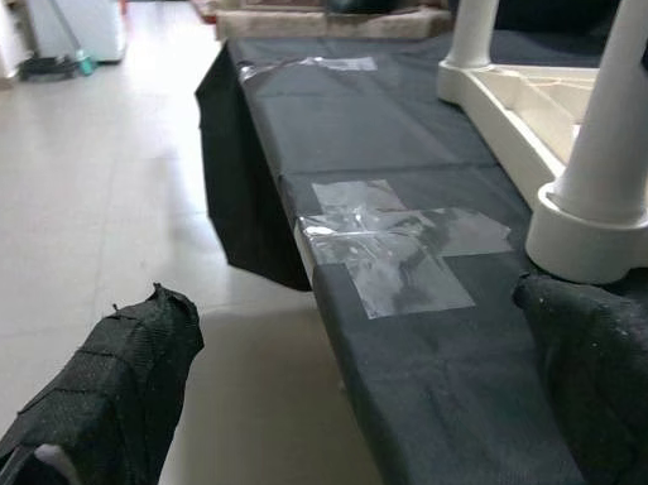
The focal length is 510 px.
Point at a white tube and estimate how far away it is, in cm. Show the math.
Location: (475, 18)
Edge pixels: (458, 8), (496, 14)
Apparent span = sqrt((496 - 458)**2 + (14 - 8)**2) = 38 px
True span ~ 3.9 cm
Depth = focal length * true span / apparent span = 510 * 3.9 / 38 = 52.3 cm
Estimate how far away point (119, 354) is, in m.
0.075
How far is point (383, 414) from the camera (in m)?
0.194
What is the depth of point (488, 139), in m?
0.444
